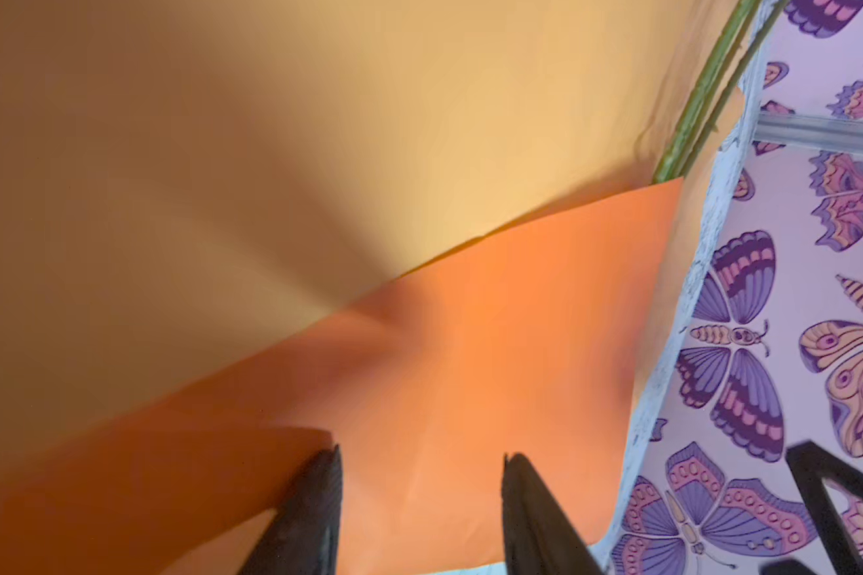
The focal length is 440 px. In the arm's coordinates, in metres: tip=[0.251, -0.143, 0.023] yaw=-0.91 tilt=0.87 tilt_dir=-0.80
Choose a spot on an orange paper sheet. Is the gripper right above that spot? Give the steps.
Orange paper sheet: at (480, 360)
Where the gripper would land: (369, 446)
Gap right in the picture ≈ 0.045 m
Gap up in the picture ≈ -0.002 m
Picture right, in the arm's axes = (cos(yaw), sin(yaw)) = (cos(-0.91), sin(-0.91)) = (0.614, -0.790)
Picture up, in the arm's axes = (-sin(yaw), cos(yaw)) = (0.790, 0.614)
Move = gap right × picture right + gap up × picture up = 0.045 × (0.614, -0.790) + (-0.002) × (0.790, 0.614) = (0.026, -0.037) m
New position = tip + move = (0.251, -0.143) + (0.026, -0.037) = (0.277, -0.180) m
Length of the move = √(0.026² + (-0.037)²) = 0.045 m
Lined up (within 0.02 m)? 0.045 ≥ 0.02, so no
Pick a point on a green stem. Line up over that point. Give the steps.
Green stem: at (725, 49)
Where the gripper would land: (369, 446)
Gap right in the picture ≈ 0.216 m
Gap up in the picture ≈ 0.078 m
Picture right, in the arm's axes = (cos(yaw), sin(yaw)) = (cos(-0.91), sin(-0.91)) = (0.614, -0.790)
Picture up, in the arm's axes = (-sin(yaw), cos(yaw)) = (0.790, 0.614)
Move = gap right × picture right + gap up × picture up = 0.216 × (0.614, -0.790) + 0.078 × (0.790, 0.614) = (0.194, -0.123) m
New position = tip + move = (0.251, -0.143) + (0.194, -0.123) = (0.445, -0.266) m
Length of the move = √(0.194² + (-0.123)²) = 0.230 m
Lined up before moving (within 0.02 m)? 0.230 ≥ 0.02, so no
